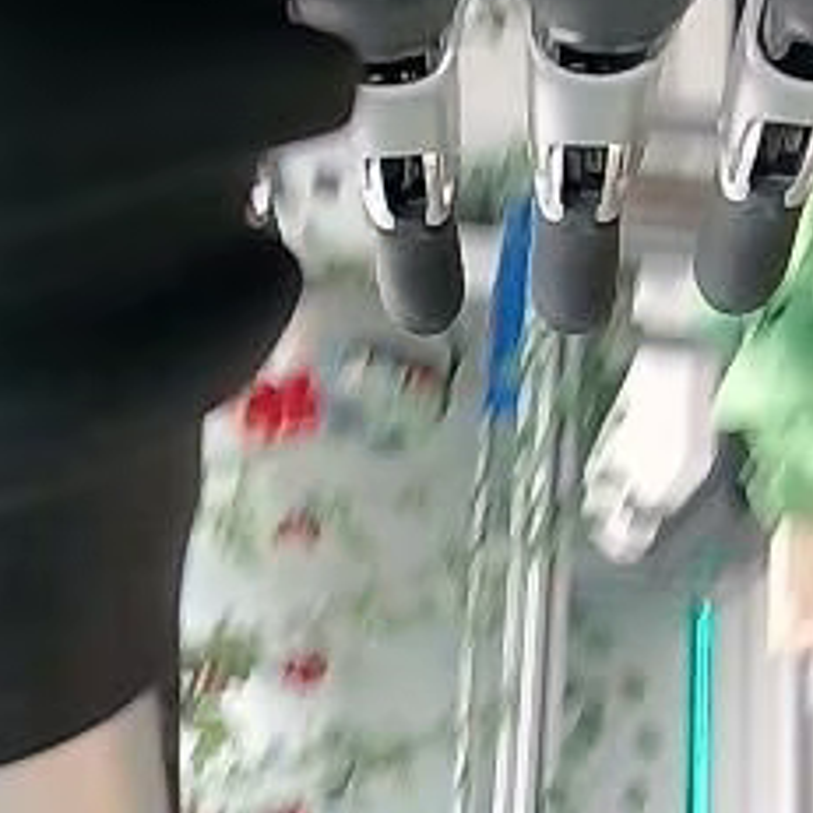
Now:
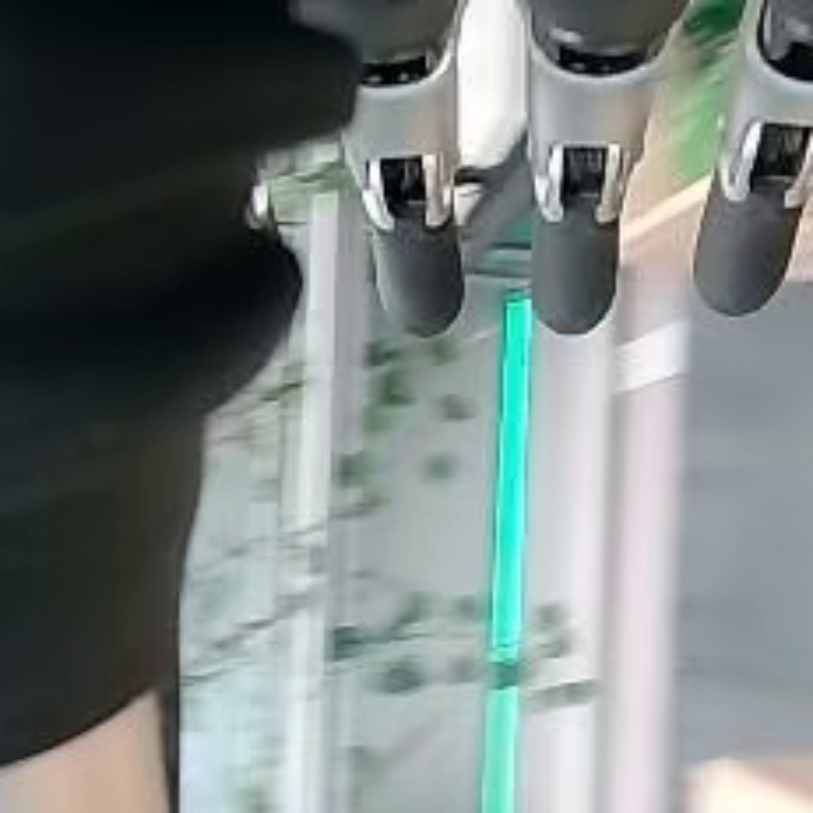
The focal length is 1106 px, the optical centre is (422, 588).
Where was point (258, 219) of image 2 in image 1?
on the gripper
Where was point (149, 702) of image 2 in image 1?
on the gripper
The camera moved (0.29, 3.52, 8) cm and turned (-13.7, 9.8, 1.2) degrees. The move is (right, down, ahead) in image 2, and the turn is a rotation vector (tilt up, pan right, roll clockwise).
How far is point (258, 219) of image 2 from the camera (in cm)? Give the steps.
In image 1: it moves with the camera, so can't triangulate
Depth by eye ≈ 6.5 cm
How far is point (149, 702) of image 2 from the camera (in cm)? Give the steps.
In image 1: it moves with the camera, so can't triangulate
Depth by eye ≈ 7.0 cm
